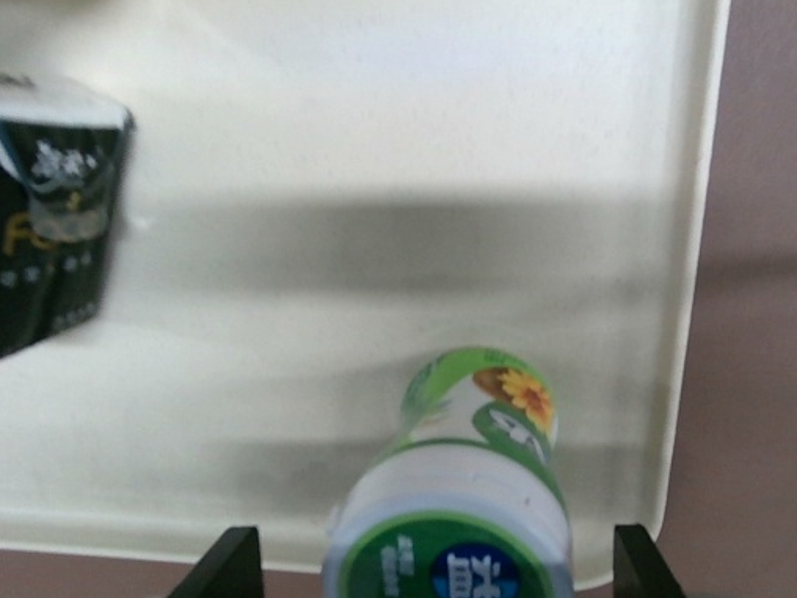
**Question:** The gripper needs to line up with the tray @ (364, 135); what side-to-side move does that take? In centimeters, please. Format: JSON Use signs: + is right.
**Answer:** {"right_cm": -2.5}

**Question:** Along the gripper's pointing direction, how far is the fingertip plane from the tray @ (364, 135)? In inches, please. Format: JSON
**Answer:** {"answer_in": 1.4}

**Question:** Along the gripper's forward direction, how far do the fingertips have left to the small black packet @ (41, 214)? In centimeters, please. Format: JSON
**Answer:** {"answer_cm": 1.1}

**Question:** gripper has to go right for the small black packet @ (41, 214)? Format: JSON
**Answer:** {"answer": false}

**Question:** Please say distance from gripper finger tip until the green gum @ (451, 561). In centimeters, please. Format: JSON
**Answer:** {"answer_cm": 3.3}

